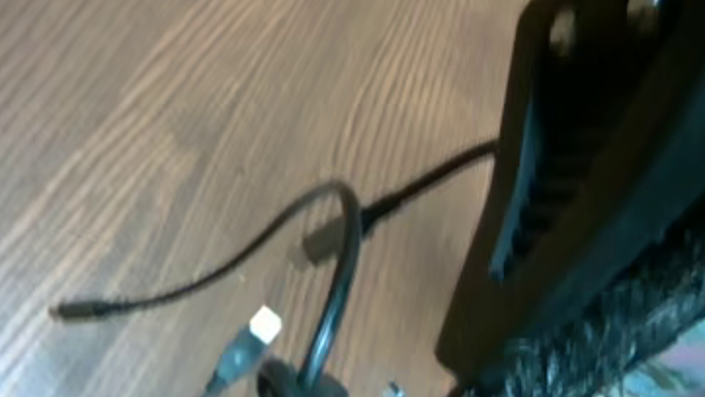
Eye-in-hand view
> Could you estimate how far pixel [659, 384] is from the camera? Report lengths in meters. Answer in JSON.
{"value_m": 1.615}
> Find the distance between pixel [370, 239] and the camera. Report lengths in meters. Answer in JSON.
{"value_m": 0.525}
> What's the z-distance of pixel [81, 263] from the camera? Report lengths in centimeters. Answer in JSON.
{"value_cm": 42.3}
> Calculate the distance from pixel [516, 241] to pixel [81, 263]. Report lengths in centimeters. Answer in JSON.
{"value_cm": 38.2}
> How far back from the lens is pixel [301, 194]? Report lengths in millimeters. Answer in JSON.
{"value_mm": 520}
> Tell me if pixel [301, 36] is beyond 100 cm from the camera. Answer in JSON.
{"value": false}
